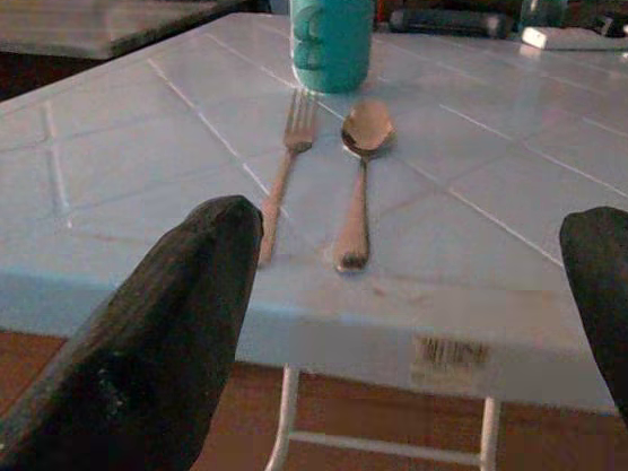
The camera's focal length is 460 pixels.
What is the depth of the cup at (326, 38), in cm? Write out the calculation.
Physical size ≈ 7.3 cm
Opposite edges: (291, 38), (371, 38)
Size in the image = 371 - 291 = 80 px
Depth = focal length * physical size / size in the image = 460 * 7.3 / 80 = 42.0 cm
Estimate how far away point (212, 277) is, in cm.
7.4
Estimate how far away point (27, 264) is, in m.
0.212
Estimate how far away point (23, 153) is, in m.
0.307
